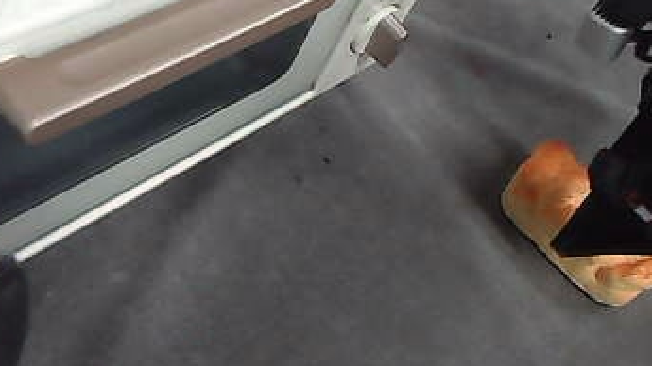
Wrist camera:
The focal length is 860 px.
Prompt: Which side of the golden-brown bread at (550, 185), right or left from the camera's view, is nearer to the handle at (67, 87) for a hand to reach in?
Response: left

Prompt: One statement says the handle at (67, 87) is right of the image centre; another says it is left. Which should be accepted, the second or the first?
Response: the second

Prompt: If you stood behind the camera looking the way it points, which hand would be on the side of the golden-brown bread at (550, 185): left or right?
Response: right

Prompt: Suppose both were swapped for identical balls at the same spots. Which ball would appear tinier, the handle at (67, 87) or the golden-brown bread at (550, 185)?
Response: the golden-brown bread

